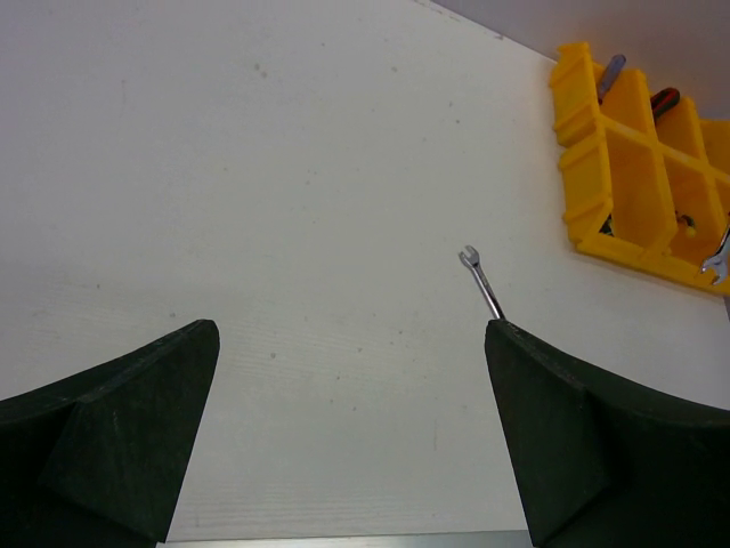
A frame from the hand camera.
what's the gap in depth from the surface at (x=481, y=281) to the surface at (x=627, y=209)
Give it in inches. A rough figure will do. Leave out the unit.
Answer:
5
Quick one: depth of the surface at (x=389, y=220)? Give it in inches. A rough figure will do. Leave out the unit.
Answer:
20
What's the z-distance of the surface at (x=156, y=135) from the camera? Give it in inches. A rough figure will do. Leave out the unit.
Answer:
16
